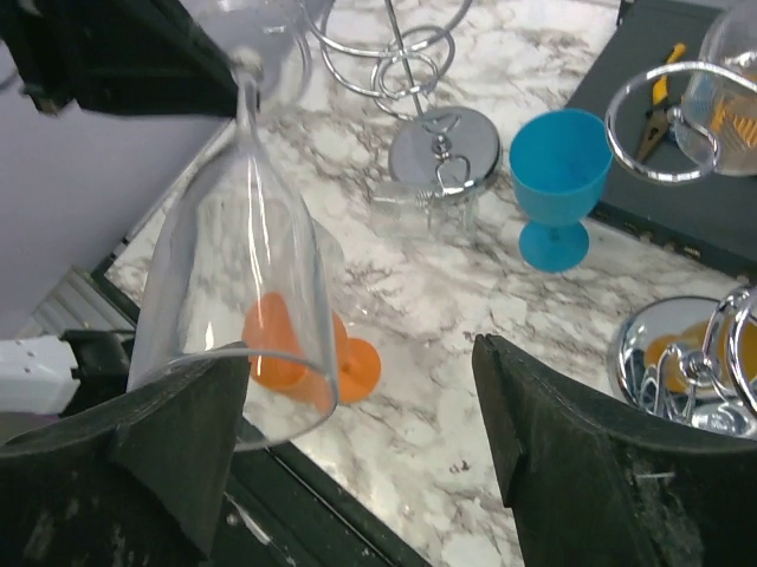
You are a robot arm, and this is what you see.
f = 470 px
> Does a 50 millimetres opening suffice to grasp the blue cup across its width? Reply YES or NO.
NO.
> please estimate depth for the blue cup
Depth: 431 millimetres.
